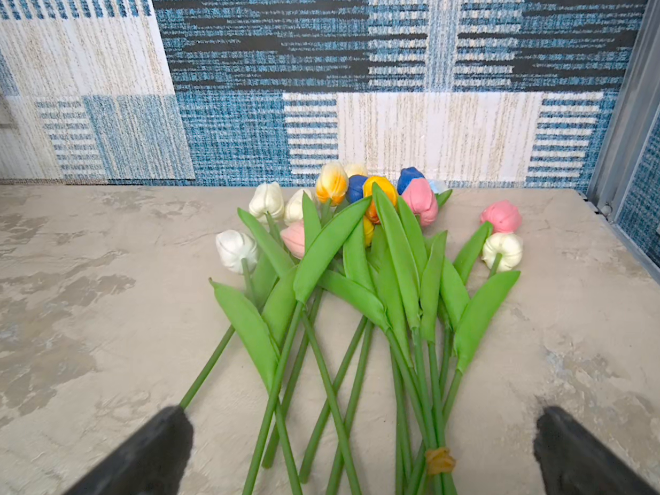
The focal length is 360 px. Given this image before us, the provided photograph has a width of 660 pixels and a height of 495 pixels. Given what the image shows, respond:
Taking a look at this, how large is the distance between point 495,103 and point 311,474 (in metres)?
0.417

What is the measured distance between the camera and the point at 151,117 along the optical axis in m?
0.504

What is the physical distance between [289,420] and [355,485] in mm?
56

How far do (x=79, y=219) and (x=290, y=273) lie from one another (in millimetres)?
307

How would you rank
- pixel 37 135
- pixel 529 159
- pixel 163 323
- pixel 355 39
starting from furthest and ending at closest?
pixel 37 135
pixel 529 159
pixel 355 39
pixel 163 323

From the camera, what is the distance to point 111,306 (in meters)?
0.328

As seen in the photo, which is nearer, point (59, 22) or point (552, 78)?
point (552, 78)

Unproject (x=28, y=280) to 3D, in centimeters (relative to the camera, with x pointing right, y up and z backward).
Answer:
(-27.7, -2.7, -36.5)

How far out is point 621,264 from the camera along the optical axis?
12.59 inches

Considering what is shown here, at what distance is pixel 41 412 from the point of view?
25.6 centimetres

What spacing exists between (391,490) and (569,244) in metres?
0.290

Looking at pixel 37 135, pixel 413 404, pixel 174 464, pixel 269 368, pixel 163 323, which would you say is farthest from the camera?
pixel 37 135

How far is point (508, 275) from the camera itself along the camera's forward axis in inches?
11.47

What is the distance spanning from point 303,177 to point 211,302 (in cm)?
24.6

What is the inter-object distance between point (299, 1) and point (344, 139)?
15.8 cm

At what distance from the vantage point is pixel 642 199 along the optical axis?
398mm

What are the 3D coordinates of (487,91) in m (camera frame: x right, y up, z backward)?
(0.195, 0.180, -0.417)

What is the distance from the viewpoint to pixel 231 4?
1.361 feet

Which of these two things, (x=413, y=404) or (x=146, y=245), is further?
(x=146, y=245)

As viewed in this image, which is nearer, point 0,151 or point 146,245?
point 146,245

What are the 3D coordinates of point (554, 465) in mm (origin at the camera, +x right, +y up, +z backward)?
(55, -49, -85)

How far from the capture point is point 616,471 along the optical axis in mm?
69

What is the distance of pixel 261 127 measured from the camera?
489 millimetres
